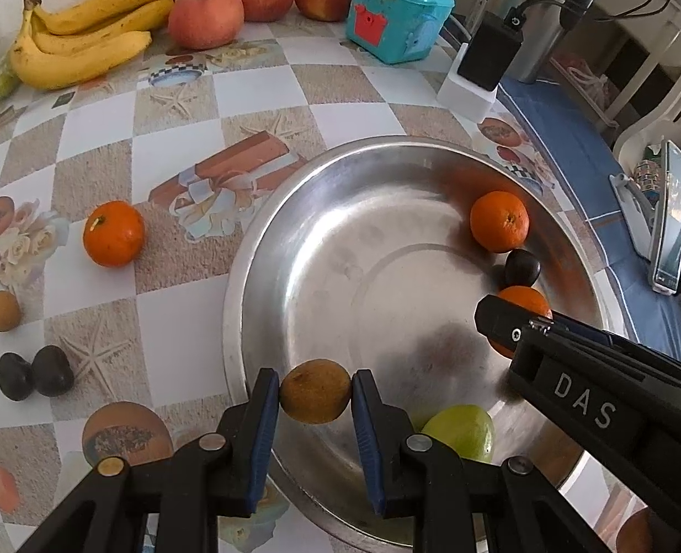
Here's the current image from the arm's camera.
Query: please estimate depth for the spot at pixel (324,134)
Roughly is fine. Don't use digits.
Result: Twenty-three centimetres.
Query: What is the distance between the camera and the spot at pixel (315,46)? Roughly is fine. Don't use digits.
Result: Twenty-eight centimetres.
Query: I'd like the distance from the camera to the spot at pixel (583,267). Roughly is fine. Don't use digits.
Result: Nineteen centimetres.
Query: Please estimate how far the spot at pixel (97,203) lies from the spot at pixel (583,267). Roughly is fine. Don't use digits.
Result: Thirty-three centimetres.
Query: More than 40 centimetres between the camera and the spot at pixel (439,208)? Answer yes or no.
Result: No.
